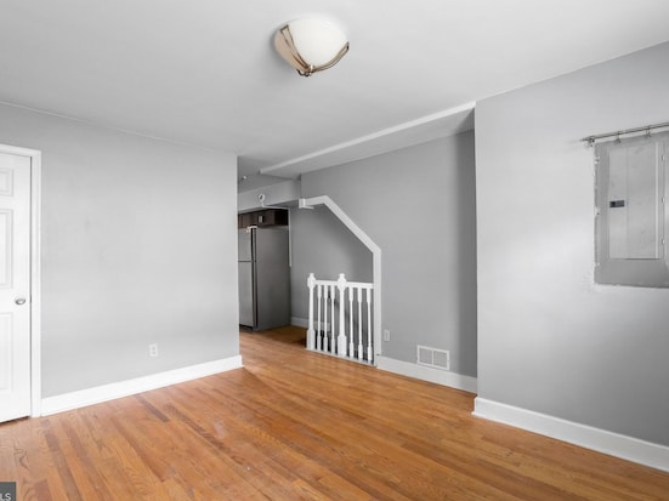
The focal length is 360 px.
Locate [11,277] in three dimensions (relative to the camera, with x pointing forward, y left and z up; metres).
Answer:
(2.65, 2.50, -0.21)

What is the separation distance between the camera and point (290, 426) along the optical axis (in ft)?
8.40

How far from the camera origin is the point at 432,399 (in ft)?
10.2

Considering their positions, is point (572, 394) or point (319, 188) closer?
point (572, 394)

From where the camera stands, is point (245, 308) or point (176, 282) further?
point (245, 308)

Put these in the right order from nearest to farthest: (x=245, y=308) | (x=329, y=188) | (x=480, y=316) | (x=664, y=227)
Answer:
(x=664, y=227), (x=480, y=316), (x=329, y=188), (x=245, y=308)

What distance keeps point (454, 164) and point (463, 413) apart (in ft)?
7.20

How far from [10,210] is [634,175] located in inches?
170

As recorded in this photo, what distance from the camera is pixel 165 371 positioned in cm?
342

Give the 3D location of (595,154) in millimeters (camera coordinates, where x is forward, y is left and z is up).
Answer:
(2342, -1661, 612)

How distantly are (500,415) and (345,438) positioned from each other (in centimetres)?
119

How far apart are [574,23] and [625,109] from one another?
69 cm

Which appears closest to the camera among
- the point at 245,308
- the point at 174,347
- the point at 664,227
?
the point at 664,227

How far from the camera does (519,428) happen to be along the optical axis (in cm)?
257

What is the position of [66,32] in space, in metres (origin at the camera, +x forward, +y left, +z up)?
(1.81, 1.41, 1.15)

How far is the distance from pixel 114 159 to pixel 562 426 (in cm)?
410

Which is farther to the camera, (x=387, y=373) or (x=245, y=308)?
(x=245, y=308)

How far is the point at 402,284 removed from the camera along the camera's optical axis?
3867 millimetres

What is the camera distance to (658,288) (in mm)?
2139

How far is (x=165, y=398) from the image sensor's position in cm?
309

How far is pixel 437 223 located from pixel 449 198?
0.89 ft

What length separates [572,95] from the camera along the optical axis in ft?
7.96

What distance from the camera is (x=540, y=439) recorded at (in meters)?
2.42
